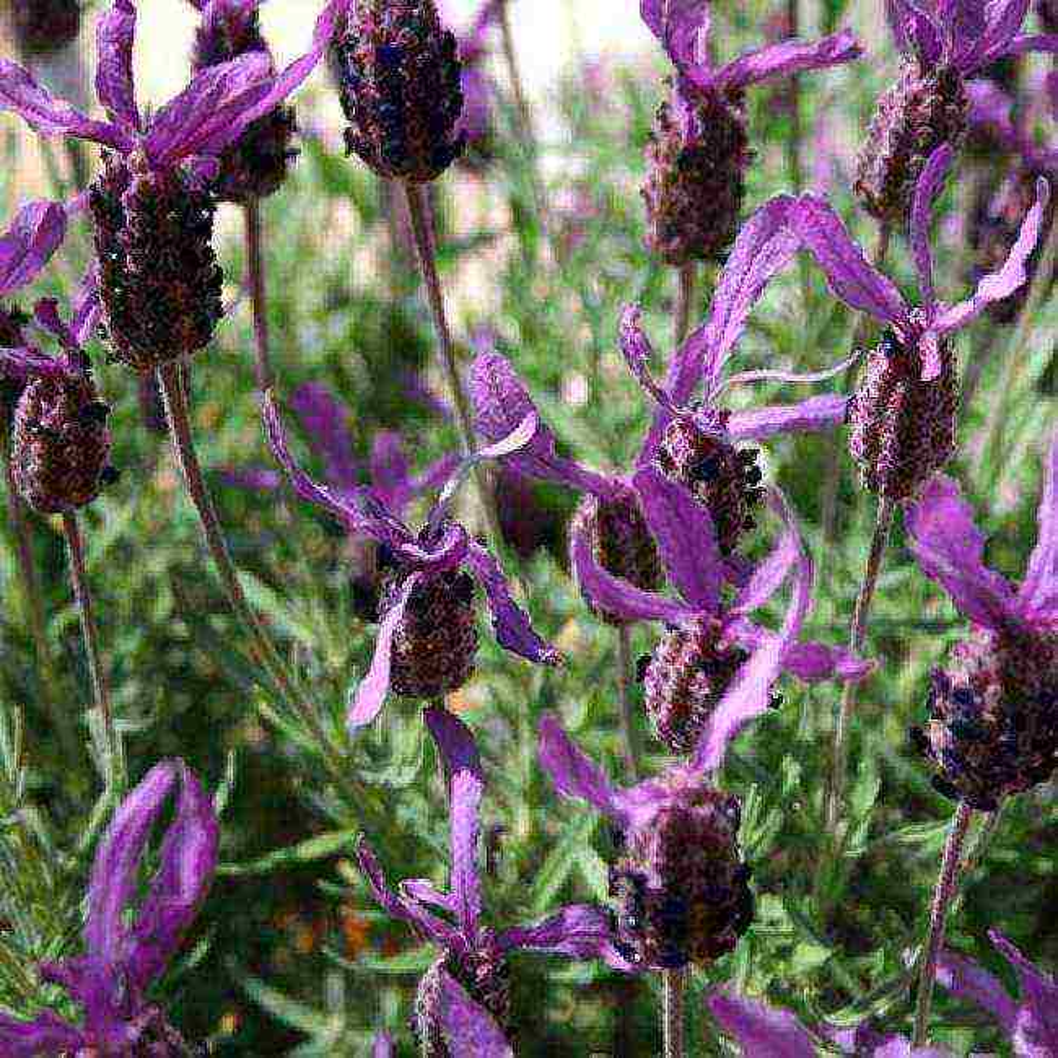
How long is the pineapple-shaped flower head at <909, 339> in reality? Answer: I'd say 0.042 metres.
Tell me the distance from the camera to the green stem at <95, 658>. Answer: Approximately 0.330 metres.
